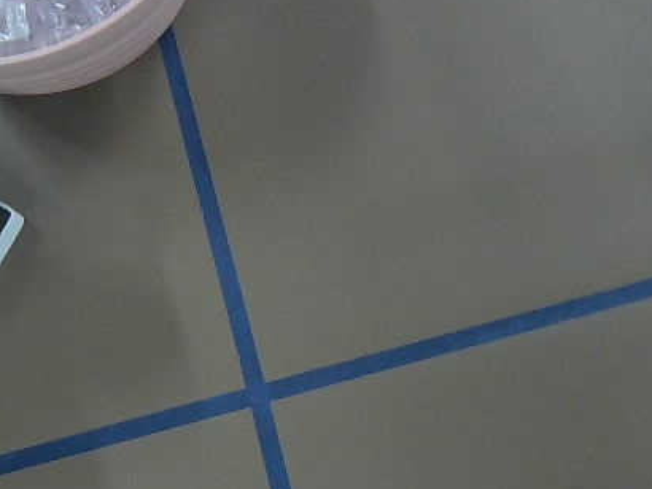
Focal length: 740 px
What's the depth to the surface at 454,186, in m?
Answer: 0.399 metres.
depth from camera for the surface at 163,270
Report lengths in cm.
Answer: 39.0 centimetres.
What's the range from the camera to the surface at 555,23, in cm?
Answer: 41.3 centimetres.
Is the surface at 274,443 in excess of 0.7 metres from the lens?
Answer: No.
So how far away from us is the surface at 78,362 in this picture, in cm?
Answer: 38.2 centimetres.
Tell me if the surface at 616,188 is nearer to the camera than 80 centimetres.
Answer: Yes.
